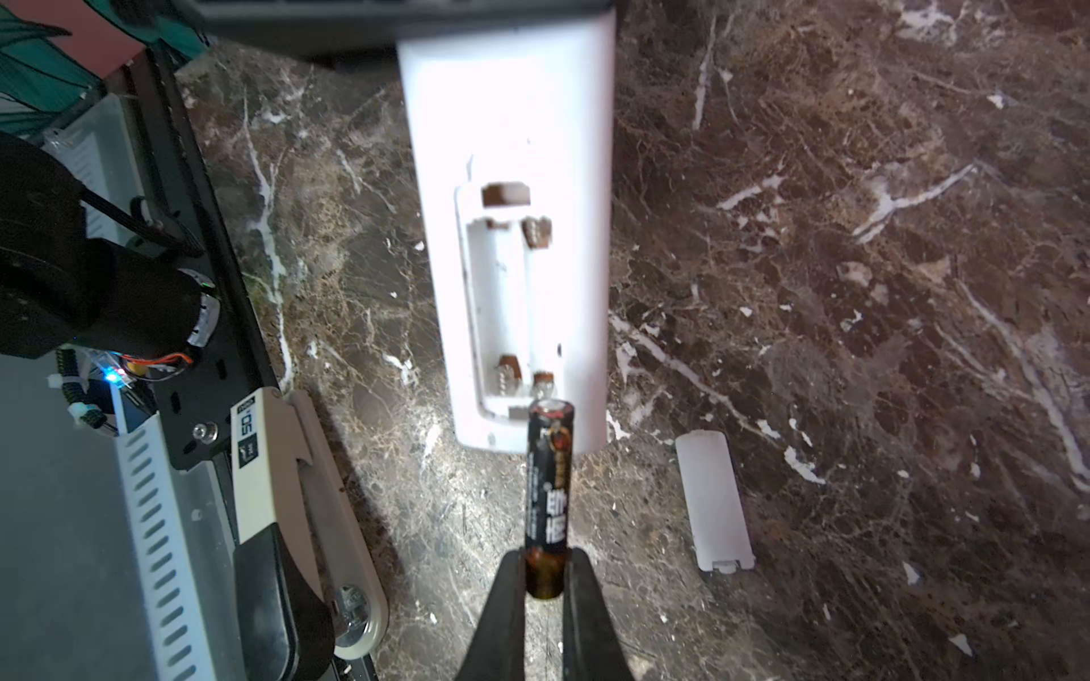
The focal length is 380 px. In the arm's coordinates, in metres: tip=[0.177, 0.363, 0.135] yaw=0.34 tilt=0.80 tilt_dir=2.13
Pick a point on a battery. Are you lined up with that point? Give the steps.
Battery: at (546, 495)
Where the gripper would land if it went straight down: (536, 571)
Offset right in the image ≈ 0.006 m
Offset up in the image ≈ 0.017 m
Image right, in the arm's axes = (cos(yaw), sin(yaw)) = (cos(0.34), sin(0.34)) = (0.943, 0.333)
Image up, in the arm's axes = (-sin(yaw), cos(yaw)) = (-0.333, 0.943)
Move = offset right × image right + offset up × image up = 0.006 × (0.943, 0.333) + 0.017 × (-0.333, 0.943) = (0.000, 0.018) m
Target = tip + move = (0.177, 0.363) + (0.000, 0.018) = (0.177, 0.381) m
Distance to move = √(0.000² + 0.018²) = 0.018 m
Lined up (within 0.02 m)? 0.018 < 0.02, so yes
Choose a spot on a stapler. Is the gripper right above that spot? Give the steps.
Stapler: at (276, 500)
Where the gripper would land if it went straight down: (536, 571)
Offset right in the image ≈ -0.153 m
Offset up in the image ≈ 0.012 m
Image right, in the arm's axes = (cos(yaw), sin(yaw)) = (cos(0.34), sin(0.34)) = (0.943, 0.333)
Image up, in the arm's axes = (-sin(yaw), cos(yaw)) = (-0.333, 0.943)
Move = offset right × image right + offset up × image up = -0.153 × (0.943, 0.333) + 0.012 × (-0.333, 0.943) = (-0.148, -0.040) m
Target = tip + move = (0.177, 0.363) + (-0.148, -0.040) = (0.029, 0.323) m
Distance to move = √((-0.148)² + (-0.040)²) = 0.153 m
Lined up (within 0.02 m)? 0.153 ≥ 0.02, so no
